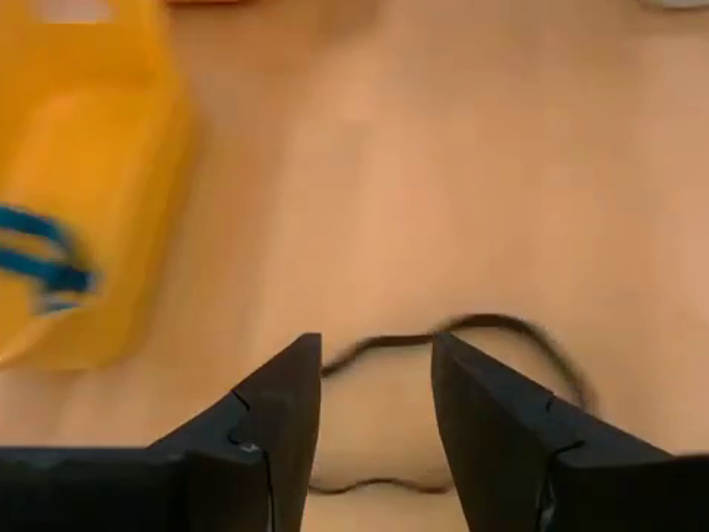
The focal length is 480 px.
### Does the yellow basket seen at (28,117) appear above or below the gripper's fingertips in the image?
Above

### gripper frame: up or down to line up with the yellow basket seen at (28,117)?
Up

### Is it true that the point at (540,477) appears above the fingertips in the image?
No

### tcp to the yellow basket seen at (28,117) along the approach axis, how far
229 mm

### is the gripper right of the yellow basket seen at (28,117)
Yes

